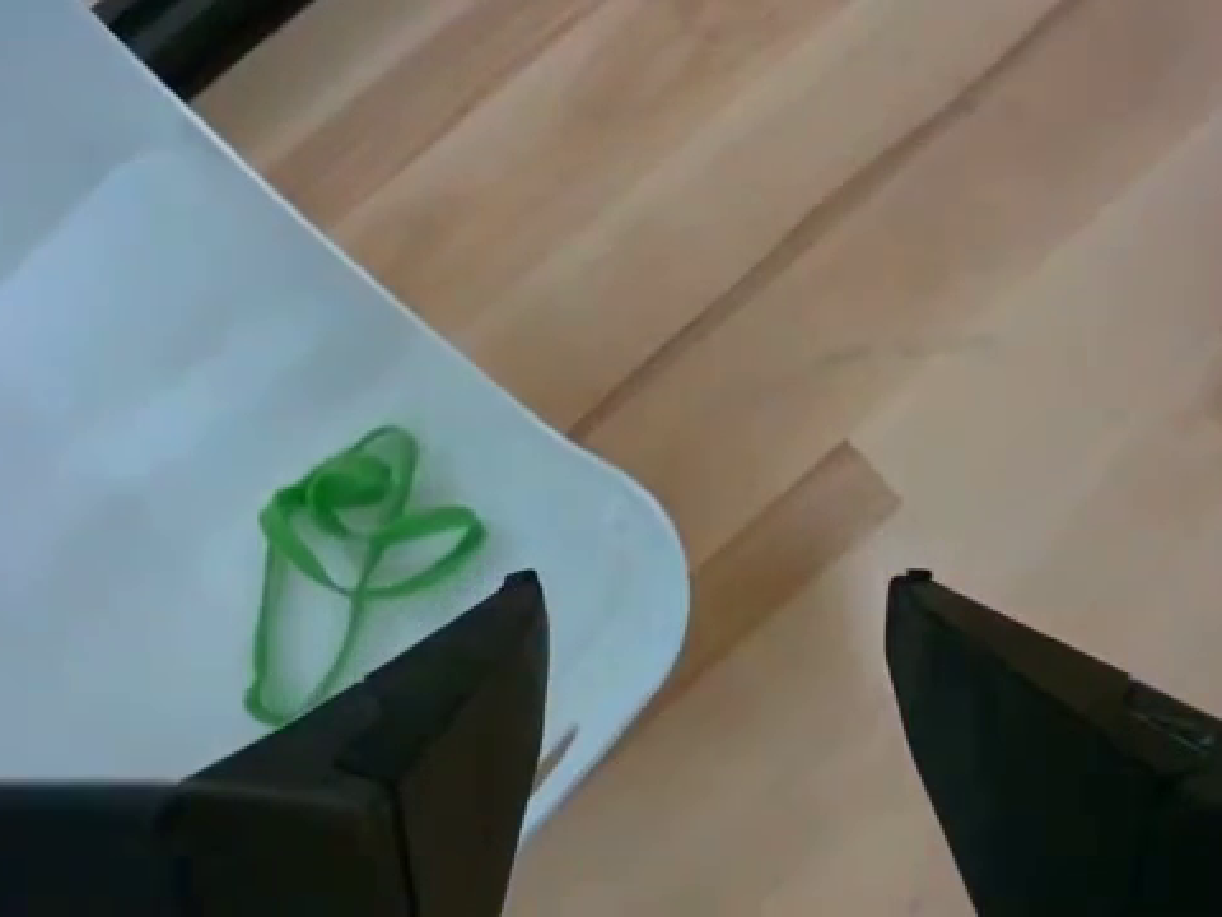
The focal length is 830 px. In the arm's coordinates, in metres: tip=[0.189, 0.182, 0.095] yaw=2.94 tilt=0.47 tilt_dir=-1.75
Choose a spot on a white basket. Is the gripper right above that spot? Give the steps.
White basket: pixel (115, 347)
Spot straight below the gripper: (691, 592)
Gap right in the picture ≈ -0.151 m
Gap up in the picture ≈ 0.063 m
Picture right, in the arm's axes = (cos(yaw), sin(yaw)) = (cos(2.94), sin(2.94)) = (-0.980, 0.200)
Picture up, in the arm's axes = (-sin(yaw), cos(yaw)) = (-0.200, -0.980)
Move = gap right × picture right + gap up × picture up = -0.151 × (-0.980, 0.200) + 0.063 × (-0.200, -0.980) = (0.135, -0.092) m
Goal = tip + move = (0.189, 0.182) + (0.135, -0.092) = (0.324, 0.090) m
Length of the move = √(0.135² + (-0.092)²) = 0.163 m
Lined up (within 0.02 m)? 0.163 ≥ 0.02, so no
